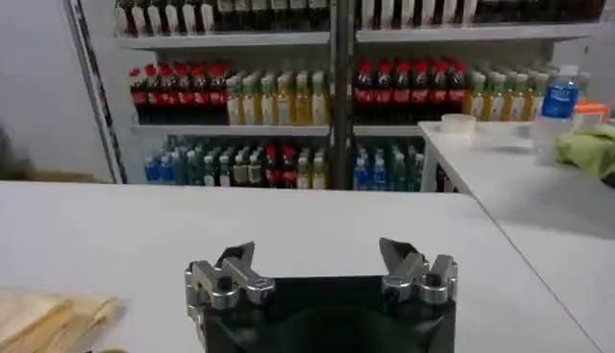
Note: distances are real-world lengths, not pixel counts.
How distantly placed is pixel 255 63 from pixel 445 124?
39.27 inches

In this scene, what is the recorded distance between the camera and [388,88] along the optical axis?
1.260 m

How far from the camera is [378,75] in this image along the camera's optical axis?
1.259m

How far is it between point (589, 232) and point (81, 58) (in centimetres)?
253.7

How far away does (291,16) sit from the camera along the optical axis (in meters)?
1.244

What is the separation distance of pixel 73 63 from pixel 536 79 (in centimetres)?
251.9

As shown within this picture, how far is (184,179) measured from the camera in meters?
1.486

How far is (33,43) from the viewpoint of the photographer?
6.488 feet

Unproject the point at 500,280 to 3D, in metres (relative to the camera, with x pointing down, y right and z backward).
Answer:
(0.118, 0.227, -0.379)

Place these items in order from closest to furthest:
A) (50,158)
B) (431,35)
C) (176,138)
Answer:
1. (431,35)
2. (176,138)
3. (50,158)

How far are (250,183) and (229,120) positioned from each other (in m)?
0.297

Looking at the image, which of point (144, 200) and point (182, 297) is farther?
point (144, 200)

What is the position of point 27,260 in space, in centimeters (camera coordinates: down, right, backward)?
(10.6, -38.7, -42.9)

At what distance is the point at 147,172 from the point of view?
148.0cm

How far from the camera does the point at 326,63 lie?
1.556 metres

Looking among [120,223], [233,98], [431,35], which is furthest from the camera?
[233,98]

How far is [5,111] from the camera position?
7.149ft

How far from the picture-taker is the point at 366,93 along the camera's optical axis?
1.264 metres

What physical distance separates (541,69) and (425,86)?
0.517m

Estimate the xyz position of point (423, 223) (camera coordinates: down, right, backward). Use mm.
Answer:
(63, 176, -499)

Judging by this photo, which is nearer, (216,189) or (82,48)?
(216,189)

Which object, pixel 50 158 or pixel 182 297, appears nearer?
pixel 182 297

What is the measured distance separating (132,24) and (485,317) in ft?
5.129
